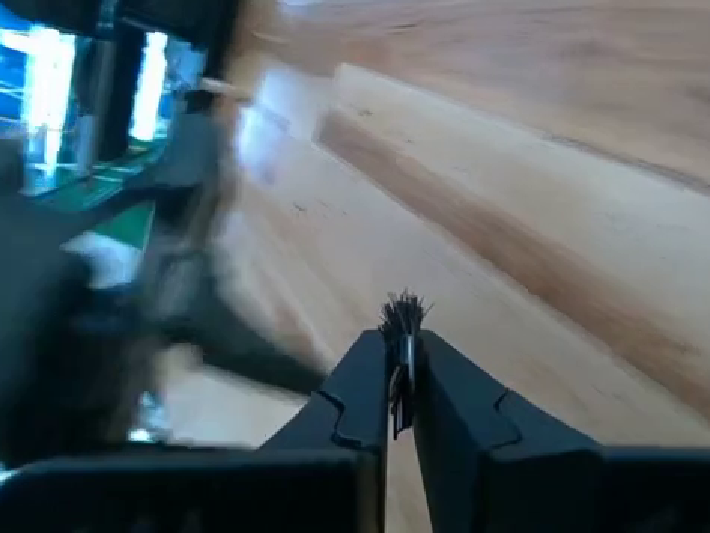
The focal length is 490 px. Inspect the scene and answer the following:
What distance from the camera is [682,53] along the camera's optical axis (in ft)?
0.373

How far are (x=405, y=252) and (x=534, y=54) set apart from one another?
0.079 meters

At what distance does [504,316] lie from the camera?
14.6 cm

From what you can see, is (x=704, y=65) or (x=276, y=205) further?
(x=276, y=205)

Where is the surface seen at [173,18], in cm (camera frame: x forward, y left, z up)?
(42.8, 16.0, 21.9)

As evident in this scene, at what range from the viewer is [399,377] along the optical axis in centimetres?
10.2

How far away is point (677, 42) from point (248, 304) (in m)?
0.246

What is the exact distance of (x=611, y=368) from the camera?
11.9 centimetres

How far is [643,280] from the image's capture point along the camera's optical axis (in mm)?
115

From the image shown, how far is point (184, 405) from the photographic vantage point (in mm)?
377

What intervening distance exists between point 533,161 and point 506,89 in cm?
2.9

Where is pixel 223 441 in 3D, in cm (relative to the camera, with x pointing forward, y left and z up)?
(30.6, 8.3, -11.0)

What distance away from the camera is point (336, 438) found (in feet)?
0.198

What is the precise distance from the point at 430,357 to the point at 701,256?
0.220 feet

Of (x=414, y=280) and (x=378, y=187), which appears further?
(x=378, y=187)

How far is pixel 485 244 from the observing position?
15.6cm

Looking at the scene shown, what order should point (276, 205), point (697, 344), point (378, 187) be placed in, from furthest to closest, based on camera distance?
point (276, 205), point (378, 187), point (697, 344)

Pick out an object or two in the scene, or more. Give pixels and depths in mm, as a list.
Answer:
- thin brush (400, 339): 102 mm
